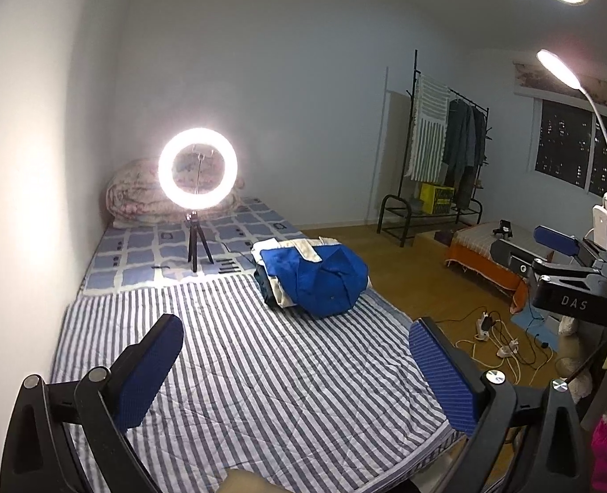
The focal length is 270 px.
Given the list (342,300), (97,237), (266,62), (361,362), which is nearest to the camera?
(361,362)

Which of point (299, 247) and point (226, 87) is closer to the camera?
point (299, 247)

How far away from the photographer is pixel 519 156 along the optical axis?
7.721ft

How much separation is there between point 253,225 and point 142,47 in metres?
1.383

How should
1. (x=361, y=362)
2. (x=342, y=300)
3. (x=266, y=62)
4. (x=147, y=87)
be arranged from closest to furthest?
(x=361, y=362), (x=342, y=300), (x=147, y=87), (x=266, y=62)

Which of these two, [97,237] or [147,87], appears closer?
[97,237]

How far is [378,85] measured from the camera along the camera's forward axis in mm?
2057

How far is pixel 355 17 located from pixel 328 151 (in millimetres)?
1291

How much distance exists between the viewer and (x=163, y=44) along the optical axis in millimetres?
1173

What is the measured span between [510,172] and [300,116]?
2.639 metres

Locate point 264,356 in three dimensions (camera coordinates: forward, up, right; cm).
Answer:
(58.9, -25.7, -8.9)

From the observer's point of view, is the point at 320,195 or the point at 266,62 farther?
the point at 320,195

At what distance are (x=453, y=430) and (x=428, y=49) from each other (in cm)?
324.5

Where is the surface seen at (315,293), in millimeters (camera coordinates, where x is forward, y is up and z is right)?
(731, -127, 34)

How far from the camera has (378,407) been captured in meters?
0.474

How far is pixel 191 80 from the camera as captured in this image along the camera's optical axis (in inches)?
54.38

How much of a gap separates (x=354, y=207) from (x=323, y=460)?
2265 mm

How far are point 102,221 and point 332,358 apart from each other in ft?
4.208

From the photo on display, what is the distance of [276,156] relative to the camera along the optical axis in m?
1.898

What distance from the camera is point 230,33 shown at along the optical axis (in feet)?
4.413

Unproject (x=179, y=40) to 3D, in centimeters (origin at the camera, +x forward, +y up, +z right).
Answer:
(121.5, 131.9, -78.6)

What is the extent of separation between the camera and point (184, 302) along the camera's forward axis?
728 millimetres

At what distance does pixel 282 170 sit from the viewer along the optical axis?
196.7cm
